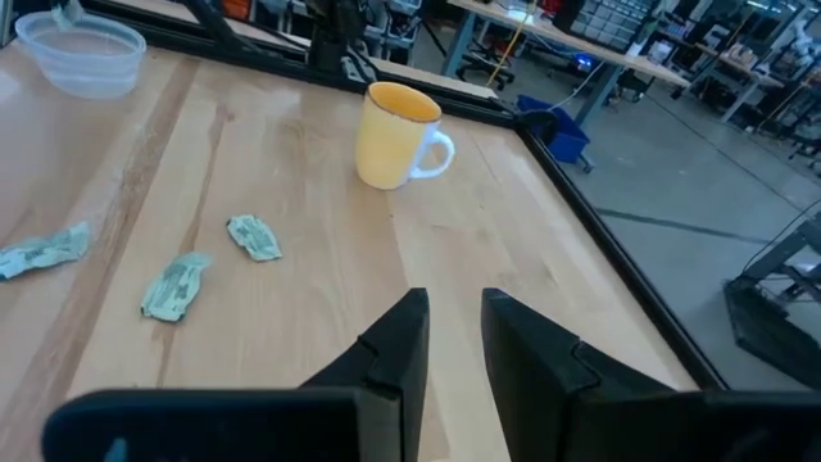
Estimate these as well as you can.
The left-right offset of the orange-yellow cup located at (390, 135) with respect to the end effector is 4 cm left.
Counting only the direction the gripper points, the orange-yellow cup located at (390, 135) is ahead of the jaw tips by 35 cm.
